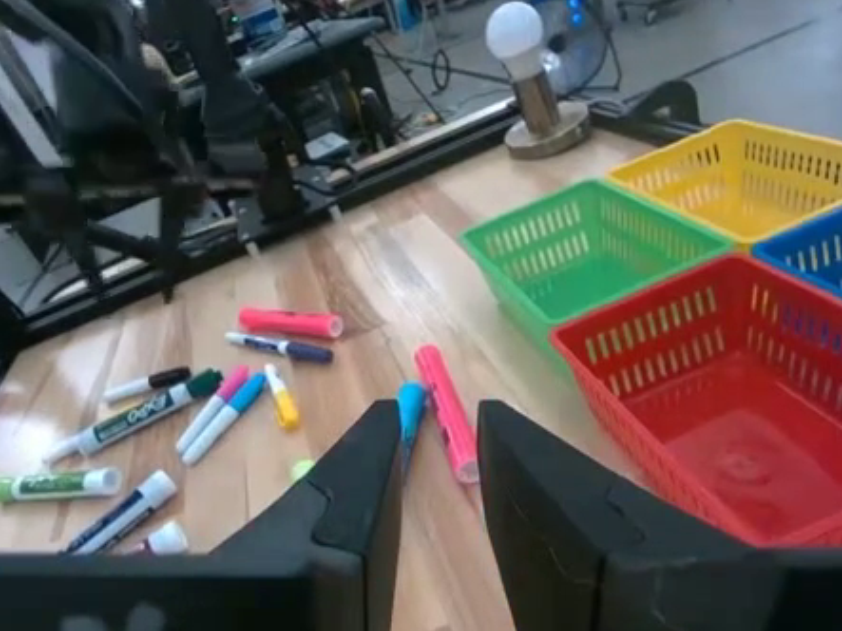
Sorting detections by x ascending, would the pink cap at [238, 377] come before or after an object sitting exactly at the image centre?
before
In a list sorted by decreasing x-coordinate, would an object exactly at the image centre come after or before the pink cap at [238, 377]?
before
